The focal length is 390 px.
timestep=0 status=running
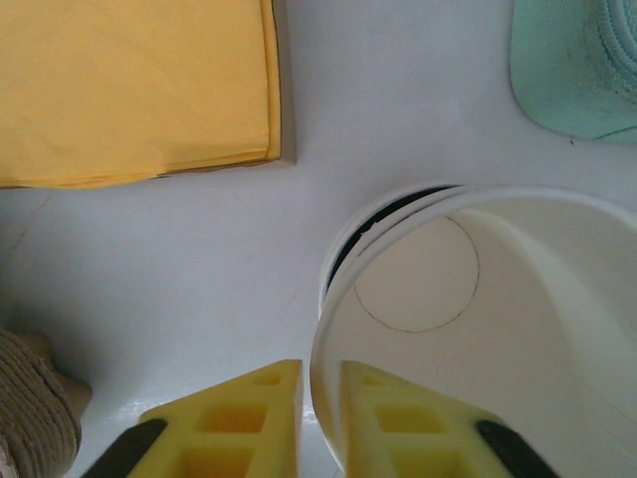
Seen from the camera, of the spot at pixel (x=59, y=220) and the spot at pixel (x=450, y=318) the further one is the spot at pixel (x=59, y=220).
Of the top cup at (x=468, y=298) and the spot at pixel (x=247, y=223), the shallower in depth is the top cup at (x=468, y=298).
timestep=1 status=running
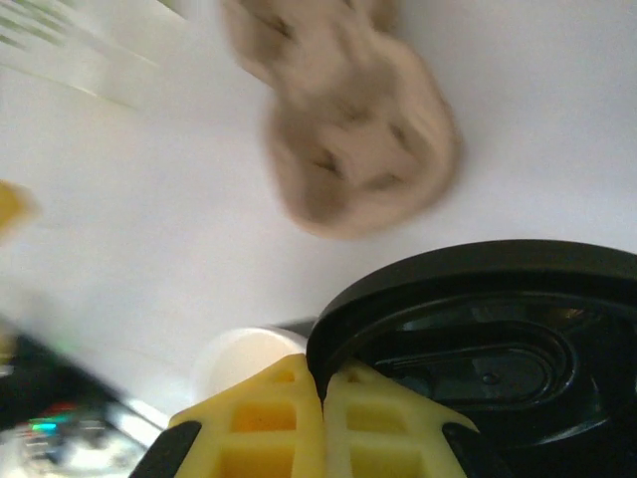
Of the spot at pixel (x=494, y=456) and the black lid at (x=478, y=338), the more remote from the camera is the black lid at (x=478, y=338).
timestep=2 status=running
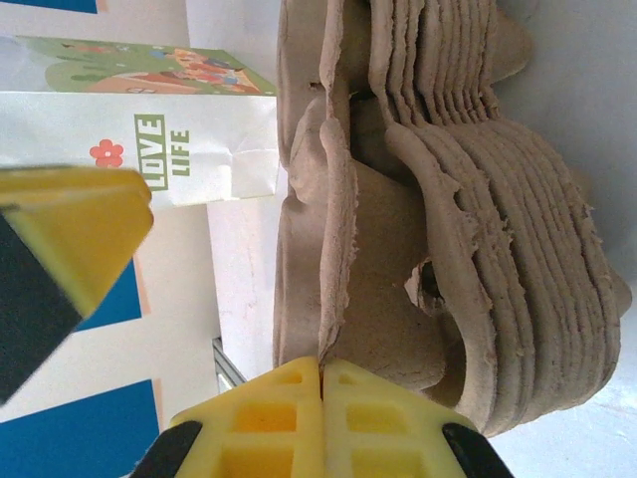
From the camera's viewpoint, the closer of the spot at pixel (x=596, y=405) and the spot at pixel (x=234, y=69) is the spot at pixel (x=596, y=405).
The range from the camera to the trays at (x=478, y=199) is 11.1 centimeters.
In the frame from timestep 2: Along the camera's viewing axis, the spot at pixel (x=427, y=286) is 11.4 centimeters out.
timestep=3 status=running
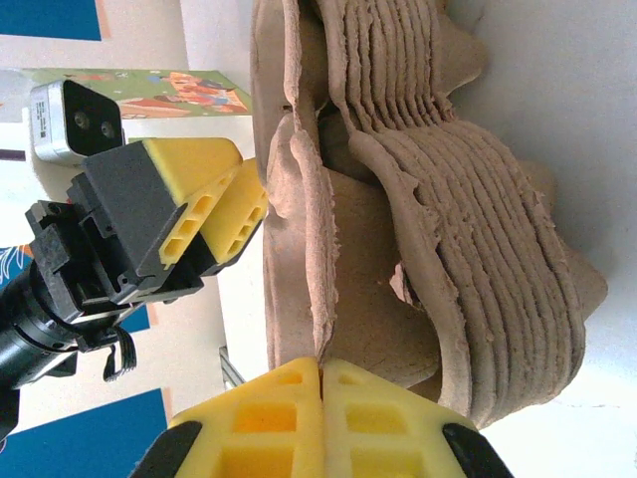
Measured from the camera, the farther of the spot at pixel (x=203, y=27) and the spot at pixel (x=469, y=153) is the spot at pixel (x=203, y=27).
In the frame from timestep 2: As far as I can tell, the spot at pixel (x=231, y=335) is 67.3 centimeters from the camera.
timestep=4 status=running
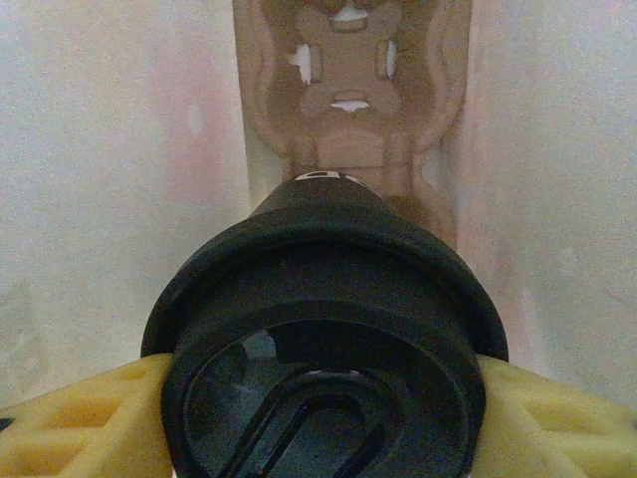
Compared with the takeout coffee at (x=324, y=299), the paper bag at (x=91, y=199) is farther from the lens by 18.4 centimeters.
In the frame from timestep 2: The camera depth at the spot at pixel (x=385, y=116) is 12.2 centimeters.
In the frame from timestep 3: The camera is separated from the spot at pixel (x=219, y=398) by 7.2 centimeters.
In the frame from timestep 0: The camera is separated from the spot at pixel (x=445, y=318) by 19.1 centimeters.
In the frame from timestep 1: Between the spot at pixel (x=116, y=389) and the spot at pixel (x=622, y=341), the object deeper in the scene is the spot at pixel (x=116, y=389).
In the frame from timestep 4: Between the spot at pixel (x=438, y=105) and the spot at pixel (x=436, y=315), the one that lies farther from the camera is the spot at pixel (x=438, y=105).
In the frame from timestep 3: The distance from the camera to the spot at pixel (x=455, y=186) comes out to 12.0 centimeters.
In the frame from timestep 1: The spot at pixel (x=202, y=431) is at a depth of 6.1 centimeters.
